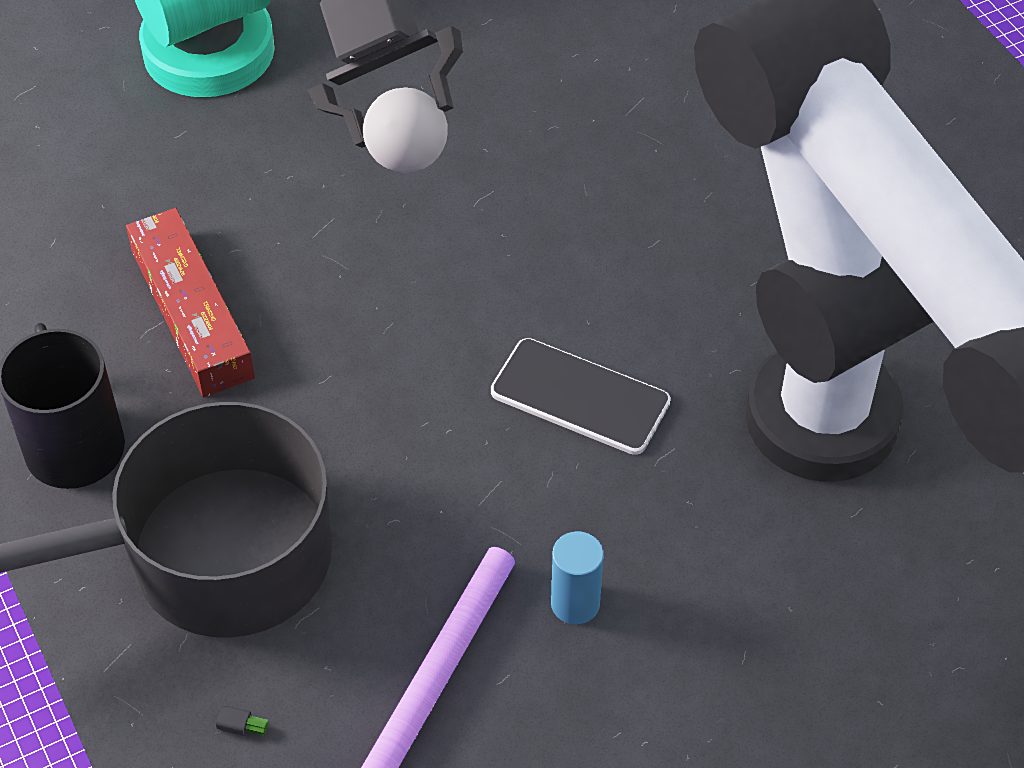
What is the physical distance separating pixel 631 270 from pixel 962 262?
470 millimetres

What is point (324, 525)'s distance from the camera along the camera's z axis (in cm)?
159.8

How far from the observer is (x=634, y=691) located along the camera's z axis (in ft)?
5.196

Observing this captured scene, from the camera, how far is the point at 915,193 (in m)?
1.438

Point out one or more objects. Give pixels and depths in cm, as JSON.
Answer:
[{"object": "pot", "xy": [212, 520], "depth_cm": 167.5}, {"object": "box", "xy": [190, 302], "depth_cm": 176.9}]

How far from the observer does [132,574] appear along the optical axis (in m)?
1.648

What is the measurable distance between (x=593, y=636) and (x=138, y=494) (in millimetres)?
392

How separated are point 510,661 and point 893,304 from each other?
41.6 cm

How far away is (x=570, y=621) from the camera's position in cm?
161.7

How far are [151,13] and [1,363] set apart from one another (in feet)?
1.473

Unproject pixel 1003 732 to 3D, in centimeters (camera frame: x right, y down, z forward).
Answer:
(38.6, 27.4, 156.3)

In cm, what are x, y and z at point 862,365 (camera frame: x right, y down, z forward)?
(28.5, -1.5, 161.8)

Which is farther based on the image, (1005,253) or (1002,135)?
(1002,135)

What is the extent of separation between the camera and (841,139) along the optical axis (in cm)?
145.8

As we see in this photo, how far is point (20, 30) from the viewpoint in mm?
2032

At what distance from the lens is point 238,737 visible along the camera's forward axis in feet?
5.117

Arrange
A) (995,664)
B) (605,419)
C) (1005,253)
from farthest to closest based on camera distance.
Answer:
(605,419)
(995,664)
(1005,253)

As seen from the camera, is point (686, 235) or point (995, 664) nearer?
point (995, 664)
